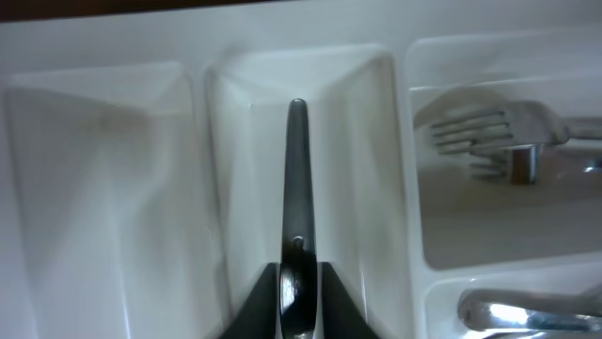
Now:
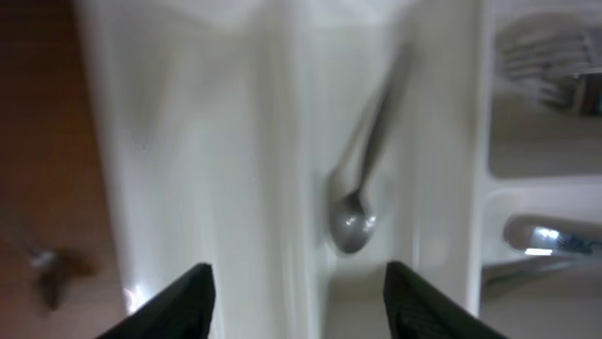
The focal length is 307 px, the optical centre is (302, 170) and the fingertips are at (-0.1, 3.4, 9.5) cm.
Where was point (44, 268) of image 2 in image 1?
out of view
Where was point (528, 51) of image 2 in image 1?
[456, 124]
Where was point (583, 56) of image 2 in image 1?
[506, 132]
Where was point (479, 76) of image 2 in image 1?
[403, 162]
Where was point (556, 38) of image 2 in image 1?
[480, 112]
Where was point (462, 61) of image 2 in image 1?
[387, 144]
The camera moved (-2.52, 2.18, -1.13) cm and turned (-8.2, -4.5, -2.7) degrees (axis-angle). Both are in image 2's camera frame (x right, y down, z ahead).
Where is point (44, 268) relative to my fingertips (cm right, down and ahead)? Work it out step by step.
Same point in image 1: out of view, so can't triangulate
Depth by eye ≈ 21.6 cm
Right of the camera ≈ -18.5 cm
Down from the camera ≈ 7.0 cm
From the fingertips = (right, down, depth) − fingertips = (-18.5, 7.0, 21.6) − (-0.1, 3.4, 9.5) = (-18.4, 3.6, 12.1) cm
Between the fingers? no
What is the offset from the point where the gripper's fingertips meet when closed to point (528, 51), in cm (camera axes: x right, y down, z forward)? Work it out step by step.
Same point in image 1: (456, 124)
Lens distortion: small
Without the rotation = (456, 124) rotated by (8.2, 4.5, 2.7) degrees = (496, 83)
Disparity in x = 496 − 528 = -32 px
Pixels from centre = 496 − 302 = 194 px
Depth = (focal length × move right − pixels from centre × move ahead) ÷ disparity = (307 × (-2.52) − 194 × (-1.13)) ÷ (-32) = (-773.64 − (-219.22)) ÷ (-32) = -554.42 ÷ (-32) = 17.3 cm
Right of the camera ≈ 12.9 cm
Down from the camera ≈ -6.8 cm
From the fingertips = (right, down, depth) − fingertips = (12.9, -6.8, 17.3) − (-0.1, 3.4, 9.5) = (13.0, -10.2, 7.8) cm
Between the fingers? no
